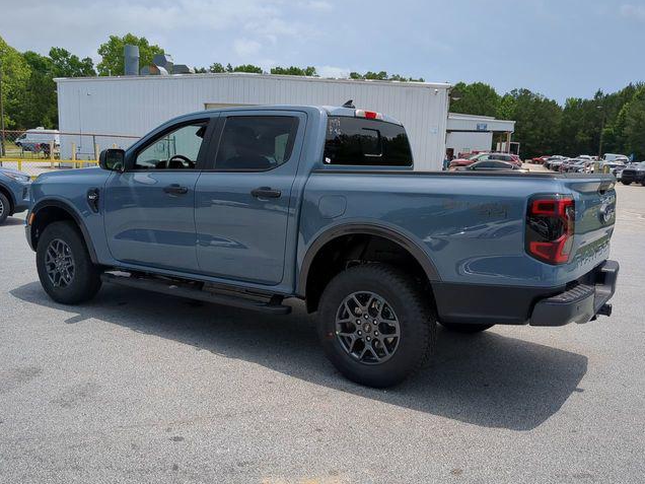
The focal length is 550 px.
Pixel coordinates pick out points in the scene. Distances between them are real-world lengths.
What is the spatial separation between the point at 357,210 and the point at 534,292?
125 centimetres

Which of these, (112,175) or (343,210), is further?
(112,175)

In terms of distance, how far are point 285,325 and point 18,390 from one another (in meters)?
2.38

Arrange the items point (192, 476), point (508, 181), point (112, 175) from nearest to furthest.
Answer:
point (192, 476) < point (508, 181) < point (112, 175)

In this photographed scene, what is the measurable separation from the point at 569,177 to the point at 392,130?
2094 mm

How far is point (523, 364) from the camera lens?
177 inches

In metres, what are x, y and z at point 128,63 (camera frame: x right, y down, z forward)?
(-13.50, -12.41, 38.48)

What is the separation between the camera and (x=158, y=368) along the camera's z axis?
4105mm

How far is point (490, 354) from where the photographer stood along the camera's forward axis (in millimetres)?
4713

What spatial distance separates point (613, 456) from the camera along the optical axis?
3045 millimetres

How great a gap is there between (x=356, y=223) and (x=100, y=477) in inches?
83.7

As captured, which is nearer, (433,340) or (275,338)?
(433,340)

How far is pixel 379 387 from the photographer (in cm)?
384

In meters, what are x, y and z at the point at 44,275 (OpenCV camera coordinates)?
(-2.89, 0.35, 5.76)

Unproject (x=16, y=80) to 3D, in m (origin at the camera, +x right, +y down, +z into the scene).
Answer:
(-34.48, -18.19, 62.45)

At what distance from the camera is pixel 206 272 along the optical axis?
4670mm

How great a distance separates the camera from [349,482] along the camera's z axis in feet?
9.00

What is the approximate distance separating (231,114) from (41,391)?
254cm

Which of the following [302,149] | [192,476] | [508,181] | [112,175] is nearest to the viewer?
[192,476]

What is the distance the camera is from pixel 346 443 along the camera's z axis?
3114 mm

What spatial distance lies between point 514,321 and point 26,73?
75199 mm

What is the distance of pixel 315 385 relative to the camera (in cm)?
393

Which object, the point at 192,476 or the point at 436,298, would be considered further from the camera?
the point at 436,298
